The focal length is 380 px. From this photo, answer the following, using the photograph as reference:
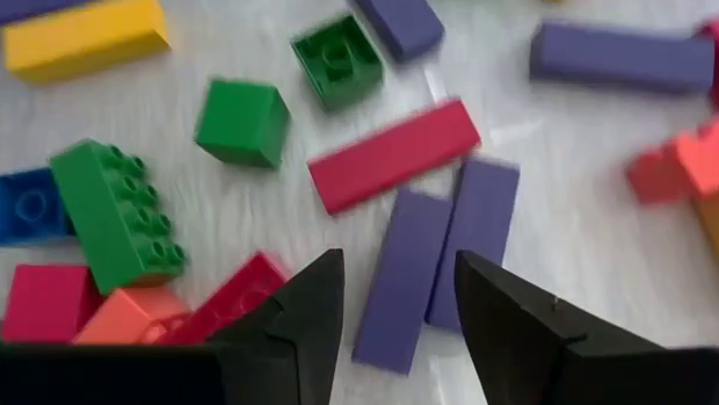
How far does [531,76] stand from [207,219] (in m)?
0.175

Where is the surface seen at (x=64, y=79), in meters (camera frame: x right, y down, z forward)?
(-0.157, -0.066, 0.200)

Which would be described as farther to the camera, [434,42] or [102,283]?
[434,42]

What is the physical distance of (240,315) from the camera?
0.498 feet

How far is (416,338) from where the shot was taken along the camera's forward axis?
0.502 feet

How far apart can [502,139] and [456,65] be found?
4.5 centimetres

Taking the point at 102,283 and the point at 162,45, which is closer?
the point at 102,283

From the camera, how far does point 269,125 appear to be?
0.529 ft

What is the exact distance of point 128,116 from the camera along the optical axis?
0.195 m

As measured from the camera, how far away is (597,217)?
17.1cm

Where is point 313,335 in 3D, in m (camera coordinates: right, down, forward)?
(-0.008, 0.023, 0.065)

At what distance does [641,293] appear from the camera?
16.4 cm

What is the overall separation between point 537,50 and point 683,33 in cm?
8.0

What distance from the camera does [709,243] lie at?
6.52 inches

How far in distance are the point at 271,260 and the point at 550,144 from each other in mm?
141

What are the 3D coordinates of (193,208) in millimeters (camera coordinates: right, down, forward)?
(-81, 3, 184)

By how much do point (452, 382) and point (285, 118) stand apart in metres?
0.143

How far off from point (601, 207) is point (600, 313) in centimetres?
4.8

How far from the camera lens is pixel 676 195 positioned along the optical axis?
0.150 metres

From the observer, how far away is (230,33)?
0.657 feet

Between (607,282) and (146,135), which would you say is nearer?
(607,282)
